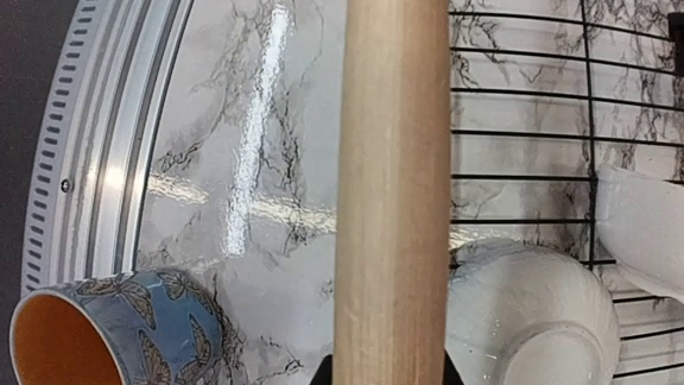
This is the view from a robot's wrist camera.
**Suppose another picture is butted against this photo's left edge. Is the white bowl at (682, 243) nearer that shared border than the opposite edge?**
no

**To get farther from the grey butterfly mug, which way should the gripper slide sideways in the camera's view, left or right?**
right

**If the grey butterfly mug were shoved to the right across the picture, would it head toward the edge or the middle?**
the middle

